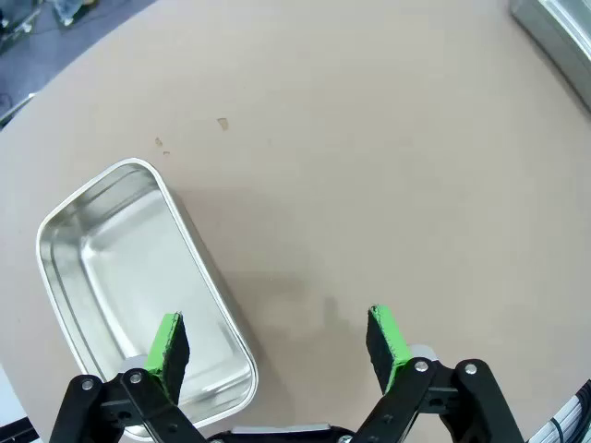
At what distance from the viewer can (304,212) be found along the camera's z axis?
0.253 m

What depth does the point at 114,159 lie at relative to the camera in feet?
0.880

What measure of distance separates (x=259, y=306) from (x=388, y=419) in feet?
0.593

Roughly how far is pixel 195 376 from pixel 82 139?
242 mm

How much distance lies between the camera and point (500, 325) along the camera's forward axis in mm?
235

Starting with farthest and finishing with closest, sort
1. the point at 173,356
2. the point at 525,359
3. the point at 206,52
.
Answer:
1. the point at 206,52
2. the point at 525,359
3. the point at 173,356

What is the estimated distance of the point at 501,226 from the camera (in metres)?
0.243

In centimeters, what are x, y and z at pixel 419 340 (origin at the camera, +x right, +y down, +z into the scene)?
(9.6, 8.8, 23.8)

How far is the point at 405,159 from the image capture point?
254 millimetres

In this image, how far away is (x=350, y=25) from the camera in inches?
10.61

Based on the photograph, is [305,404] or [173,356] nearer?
[173,356]

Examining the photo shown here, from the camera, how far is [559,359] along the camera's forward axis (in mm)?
226

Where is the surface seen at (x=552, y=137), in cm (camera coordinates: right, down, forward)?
(25.0, -8.7, 24.8)

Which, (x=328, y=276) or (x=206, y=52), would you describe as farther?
(x=206, y=52)

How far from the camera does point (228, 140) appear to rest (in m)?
0.263

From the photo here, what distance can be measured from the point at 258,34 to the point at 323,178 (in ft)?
0.498

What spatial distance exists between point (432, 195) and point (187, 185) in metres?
0.196

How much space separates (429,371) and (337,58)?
0.848 feet

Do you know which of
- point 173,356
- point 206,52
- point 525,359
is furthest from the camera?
point 206,52

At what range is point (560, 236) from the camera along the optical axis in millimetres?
239

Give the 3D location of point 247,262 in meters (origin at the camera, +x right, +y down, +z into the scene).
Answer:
(-0.036, 0.028, 0.252)

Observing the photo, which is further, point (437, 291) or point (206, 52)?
point (206, 52)

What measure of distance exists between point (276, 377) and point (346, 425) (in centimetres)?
7.1
